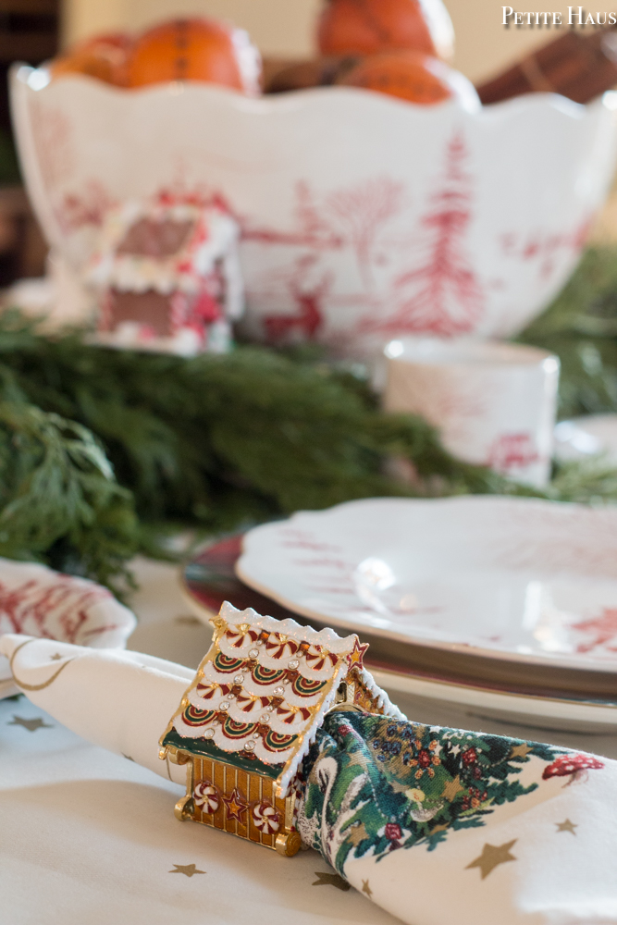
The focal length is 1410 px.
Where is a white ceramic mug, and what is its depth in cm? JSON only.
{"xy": [480, 400], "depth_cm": 66.6}
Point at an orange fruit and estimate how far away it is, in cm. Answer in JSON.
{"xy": [413, 79], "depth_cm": 71.0}
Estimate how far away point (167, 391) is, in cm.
66.8
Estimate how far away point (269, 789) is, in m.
0.416
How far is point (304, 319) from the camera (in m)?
0.753
